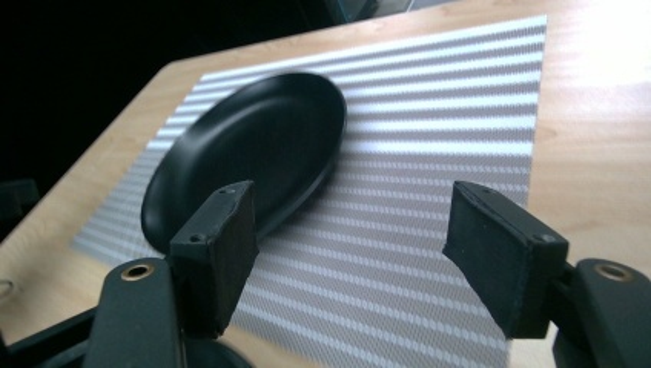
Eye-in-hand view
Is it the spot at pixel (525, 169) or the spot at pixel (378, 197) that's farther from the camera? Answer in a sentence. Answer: The farther one is the spot at pixel (378, 197).
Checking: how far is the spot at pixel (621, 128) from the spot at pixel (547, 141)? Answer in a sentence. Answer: It comes to 0.036 m.
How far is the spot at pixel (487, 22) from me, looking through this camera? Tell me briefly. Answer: About 0.295 m.
